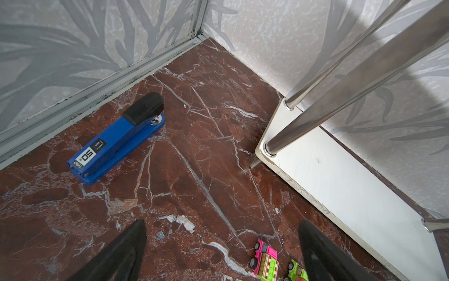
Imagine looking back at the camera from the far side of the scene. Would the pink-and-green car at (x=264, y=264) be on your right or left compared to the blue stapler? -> left
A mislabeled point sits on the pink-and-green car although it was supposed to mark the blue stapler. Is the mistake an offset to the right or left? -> right
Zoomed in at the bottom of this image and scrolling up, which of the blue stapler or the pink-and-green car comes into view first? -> the pink-and-green car
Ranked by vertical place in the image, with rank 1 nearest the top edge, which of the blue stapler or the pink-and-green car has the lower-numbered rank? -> the blue stapler
